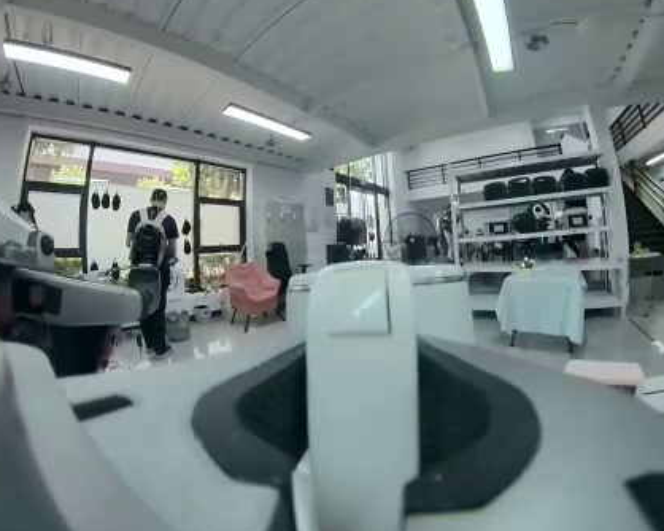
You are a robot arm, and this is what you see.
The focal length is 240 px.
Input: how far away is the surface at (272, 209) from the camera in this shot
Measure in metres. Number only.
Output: 4.21
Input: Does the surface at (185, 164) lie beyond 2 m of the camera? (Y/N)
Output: Y
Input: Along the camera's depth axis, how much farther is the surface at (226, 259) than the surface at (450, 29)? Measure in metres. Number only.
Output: 3.13
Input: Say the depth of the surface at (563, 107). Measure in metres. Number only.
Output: 1.75
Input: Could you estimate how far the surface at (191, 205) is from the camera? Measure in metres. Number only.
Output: 3.80
